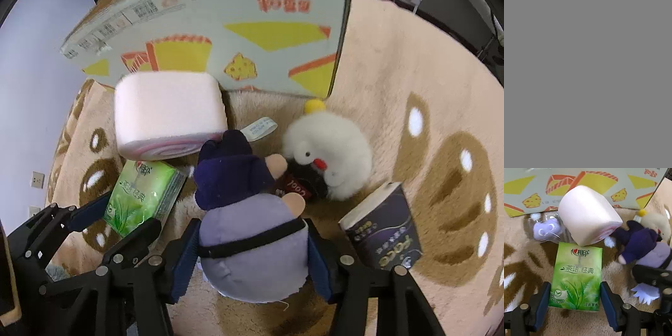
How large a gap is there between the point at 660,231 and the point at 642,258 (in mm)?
76

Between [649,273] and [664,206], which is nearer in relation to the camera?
[649,273]

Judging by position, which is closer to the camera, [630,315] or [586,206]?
[630,315]

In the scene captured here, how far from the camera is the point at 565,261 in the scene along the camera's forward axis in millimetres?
113

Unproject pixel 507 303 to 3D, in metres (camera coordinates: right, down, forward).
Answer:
(-0.107, 0.070, 0.116)

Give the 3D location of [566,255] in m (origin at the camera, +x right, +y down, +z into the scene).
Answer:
(-0.022, 0.003, 0.116)

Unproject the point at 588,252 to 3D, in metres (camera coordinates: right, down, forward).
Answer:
(0.000, 0.001, 0.119)

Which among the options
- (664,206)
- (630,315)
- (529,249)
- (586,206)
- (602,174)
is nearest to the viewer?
(630,315)

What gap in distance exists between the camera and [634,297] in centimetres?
14.7

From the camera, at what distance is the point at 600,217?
92mm

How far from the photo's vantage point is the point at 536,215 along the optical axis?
0.161 meters

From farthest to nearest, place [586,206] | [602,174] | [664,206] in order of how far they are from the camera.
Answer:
[664,206] → [602,174] → [586,206]

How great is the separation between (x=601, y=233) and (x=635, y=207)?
0.425ft

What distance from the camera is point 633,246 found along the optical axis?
0.397 feet

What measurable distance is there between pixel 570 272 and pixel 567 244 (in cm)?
3.0

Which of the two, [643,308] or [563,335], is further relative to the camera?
[643,308]

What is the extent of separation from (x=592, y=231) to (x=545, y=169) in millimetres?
87

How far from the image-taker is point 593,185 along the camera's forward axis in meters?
0.131

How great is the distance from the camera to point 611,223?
9.4 centimetres

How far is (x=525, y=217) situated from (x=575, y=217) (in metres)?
0.105

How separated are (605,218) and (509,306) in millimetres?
158

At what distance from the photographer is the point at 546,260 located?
14.5cm

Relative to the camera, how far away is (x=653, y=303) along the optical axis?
14.9 centimetres
